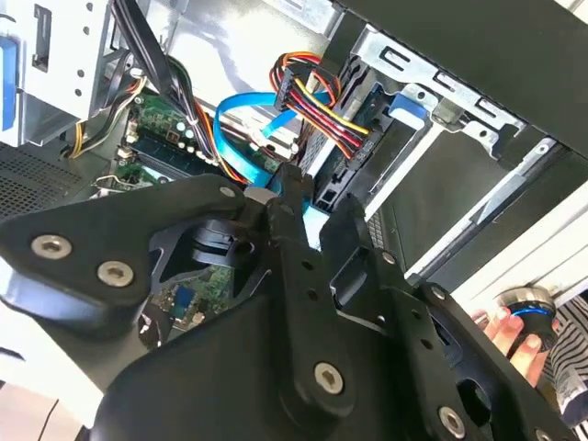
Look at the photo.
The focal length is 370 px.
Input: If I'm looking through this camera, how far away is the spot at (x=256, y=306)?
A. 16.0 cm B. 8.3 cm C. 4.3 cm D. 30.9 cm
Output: B
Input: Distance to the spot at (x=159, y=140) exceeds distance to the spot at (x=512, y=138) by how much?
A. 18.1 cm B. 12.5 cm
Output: A
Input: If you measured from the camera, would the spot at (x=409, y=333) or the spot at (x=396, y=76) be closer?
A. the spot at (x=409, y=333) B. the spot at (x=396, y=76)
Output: A
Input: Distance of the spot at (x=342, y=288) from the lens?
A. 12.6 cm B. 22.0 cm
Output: A
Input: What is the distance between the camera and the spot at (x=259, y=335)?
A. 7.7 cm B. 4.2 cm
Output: A
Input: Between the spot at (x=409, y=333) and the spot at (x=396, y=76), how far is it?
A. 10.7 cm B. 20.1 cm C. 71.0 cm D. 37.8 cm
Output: A
